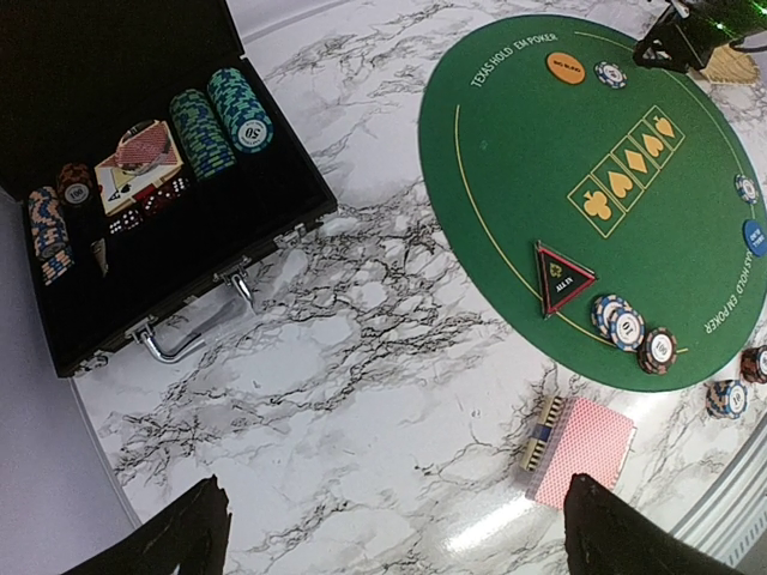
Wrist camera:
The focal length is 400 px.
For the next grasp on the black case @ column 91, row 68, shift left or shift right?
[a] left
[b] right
[a] left

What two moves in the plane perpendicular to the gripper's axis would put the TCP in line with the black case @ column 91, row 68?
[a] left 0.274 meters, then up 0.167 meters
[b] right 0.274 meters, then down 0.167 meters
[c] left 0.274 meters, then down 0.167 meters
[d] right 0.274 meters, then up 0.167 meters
[a] left 0.274 meters, then up 0.167 meters

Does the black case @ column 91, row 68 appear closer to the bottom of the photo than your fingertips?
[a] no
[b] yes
[a] no

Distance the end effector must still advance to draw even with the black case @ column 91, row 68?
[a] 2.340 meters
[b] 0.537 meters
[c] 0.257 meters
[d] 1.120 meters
[c] 0.257 meters

